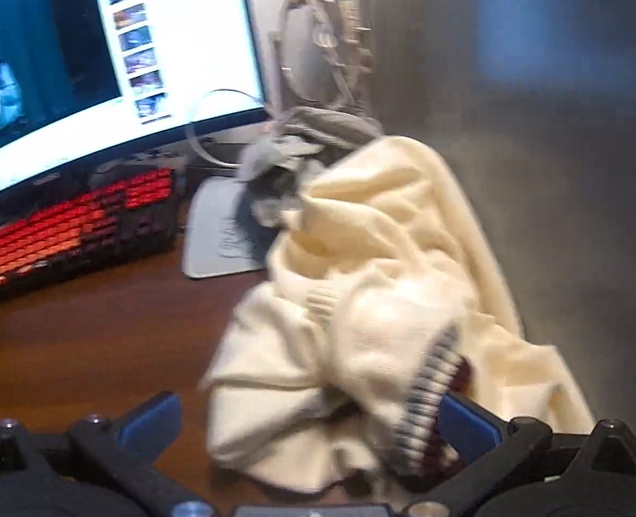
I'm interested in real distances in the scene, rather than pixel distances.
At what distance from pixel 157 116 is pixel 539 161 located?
0.41m

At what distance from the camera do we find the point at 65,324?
0.35 meters

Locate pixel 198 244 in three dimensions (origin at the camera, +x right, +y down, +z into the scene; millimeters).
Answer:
(-120, -15, 393)

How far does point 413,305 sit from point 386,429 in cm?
6.3

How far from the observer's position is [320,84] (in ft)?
1.46

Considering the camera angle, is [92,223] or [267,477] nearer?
[267,477]

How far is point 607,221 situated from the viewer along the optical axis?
0.435 ft

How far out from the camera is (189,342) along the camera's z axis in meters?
0.30

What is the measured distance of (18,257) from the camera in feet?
1.36

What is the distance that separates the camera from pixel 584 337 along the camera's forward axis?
0.516 feet

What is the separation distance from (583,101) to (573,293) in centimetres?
9.0

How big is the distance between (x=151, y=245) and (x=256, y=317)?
0.22 meters

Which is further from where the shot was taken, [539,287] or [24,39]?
[24,39]

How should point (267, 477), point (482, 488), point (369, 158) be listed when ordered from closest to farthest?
point (482, 488)
point (267, 477)
point (369, 158)

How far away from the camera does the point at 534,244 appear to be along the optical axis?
197 millimetres

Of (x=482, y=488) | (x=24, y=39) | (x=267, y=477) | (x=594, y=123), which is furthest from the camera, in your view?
(x=24, y=39)

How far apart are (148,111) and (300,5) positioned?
0.757 ft

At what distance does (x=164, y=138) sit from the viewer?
44.3 centimetres

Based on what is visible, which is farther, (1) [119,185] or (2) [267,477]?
(1) [119,185]

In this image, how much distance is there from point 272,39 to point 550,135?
1.450ft

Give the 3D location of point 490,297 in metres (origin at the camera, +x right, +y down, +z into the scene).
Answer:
(0.101, 0.021, 0.218)

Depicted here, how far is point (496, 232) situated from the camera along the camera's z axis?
242 millimetres

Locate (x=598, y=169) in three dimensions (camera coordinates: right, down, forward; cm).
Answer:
(11.4, -4.0, 13.2)
